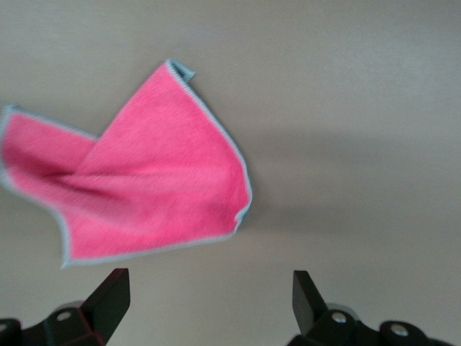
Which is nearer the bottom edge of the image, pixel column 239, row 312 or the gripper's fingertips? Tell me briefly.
Pixel column 239, row 312 is nearer the bottom of the image than the gripper's fingertips.
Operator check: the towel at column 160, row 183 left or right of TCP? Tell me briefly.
The towel at column 160, row 183 lies to the gripper's left.
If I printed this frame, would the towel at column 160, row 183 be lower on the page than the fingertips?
No.
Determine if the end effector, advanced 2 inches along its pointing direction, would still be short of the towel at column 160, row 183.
Yes
